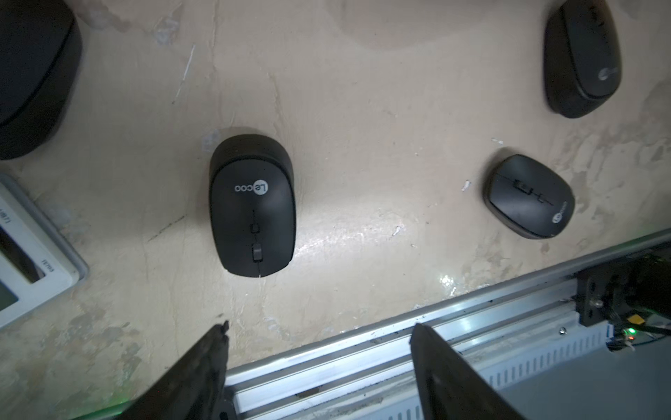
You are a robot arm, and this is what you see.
> Which ways, and how much each, should the gripper shift so its fingertips land on the side black mouse at [583, 62]?
Right 22.0 centimeters, up 9.9 centimeters, forward 16.6 centimeters.
